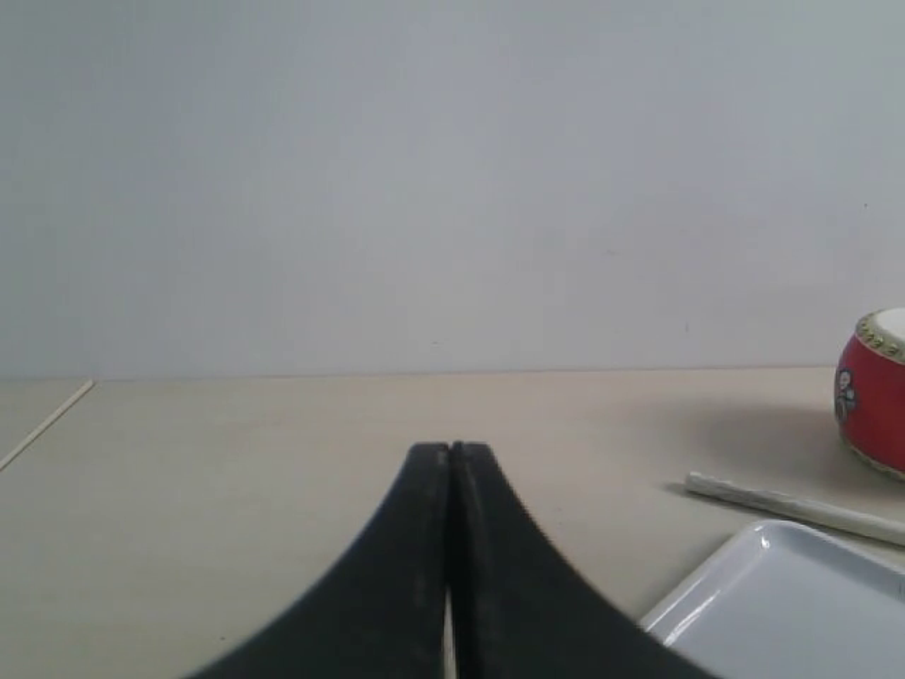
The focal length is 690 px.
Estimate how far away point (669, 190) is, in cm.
64.9
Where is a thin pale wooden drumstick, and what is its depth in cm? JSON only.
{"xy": [71, 402], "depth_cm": 68.2}
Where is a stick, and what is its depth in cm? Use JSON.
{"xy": [815, 512], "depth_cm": 48.5}
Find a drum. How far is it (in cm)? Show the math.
Position in the image: (868, 389)
Opposite edges: (869, 314), (869, 463)
Span in pixels = 463 − 314 = 149 px
Actual span ≈ 11.3 cm
Distance from the camera = focal length × actual span / span in pixels = 690 × 11.3 / 149 = 52.3 cm
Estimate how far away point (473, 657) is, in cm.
7.1
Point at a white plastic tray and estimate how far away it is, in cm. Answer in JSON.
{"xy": [786, 601], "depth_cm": 40.7}
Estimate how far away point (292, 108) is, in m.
0.622
